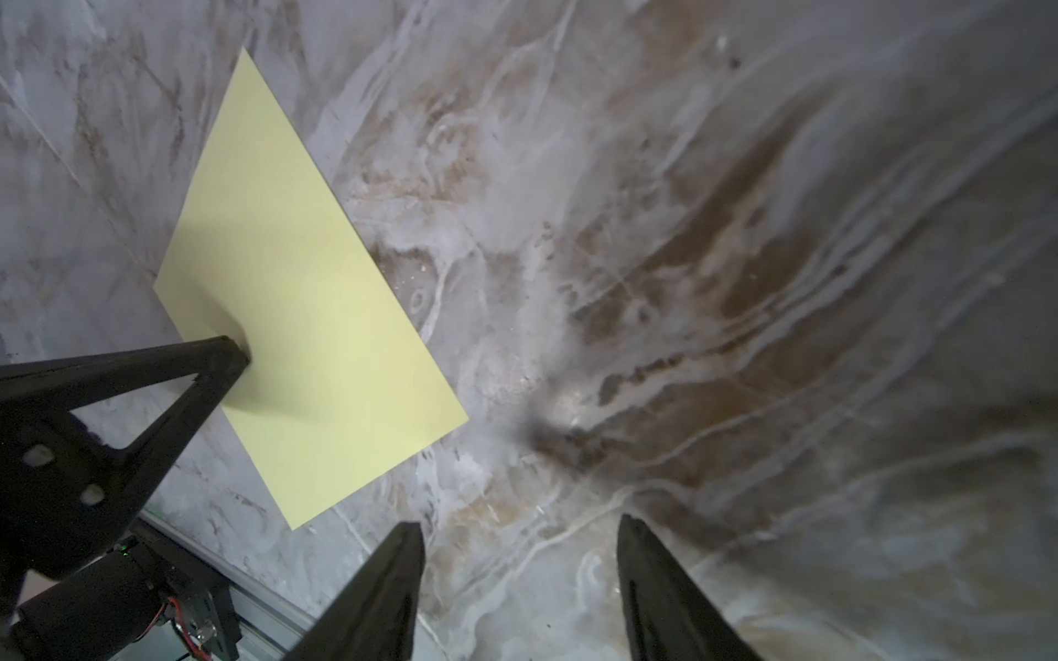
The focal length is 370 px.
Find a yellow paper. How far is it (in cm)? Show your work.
Location: (339, 400)
Opposite edges: (196, 170), (381, 474)
Apparent size = √((381 − 196)² + (474 − 170)²) = 356 px
Actual size ≈ 14.5 cm
Depth = focal length × actual size ÷ apparent size = 370 × 14.5 ÷ 356 = 15.1 cm
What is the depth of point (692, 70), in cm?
7.6
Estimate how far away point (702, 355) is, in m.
0.088
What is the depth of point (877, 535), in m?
0.081
